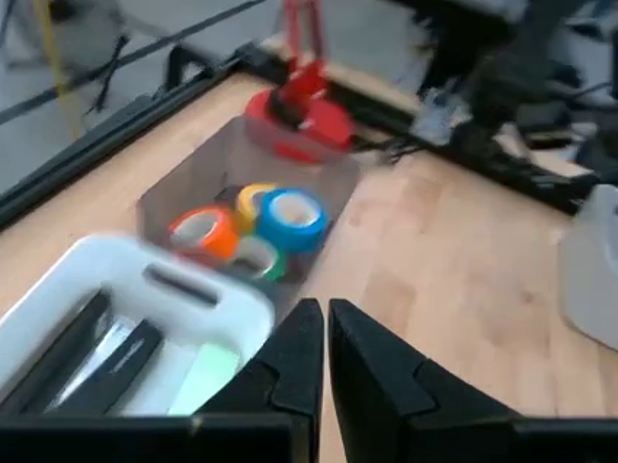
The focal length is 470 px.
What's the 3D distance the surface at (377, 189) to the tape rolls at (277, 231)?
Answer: 216 mm
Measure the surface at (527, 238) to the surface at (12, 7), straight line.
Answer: 2319 mm
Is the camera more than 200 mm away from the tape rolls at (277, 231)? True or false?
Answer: true
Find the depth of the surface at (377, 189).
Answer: 588 mm
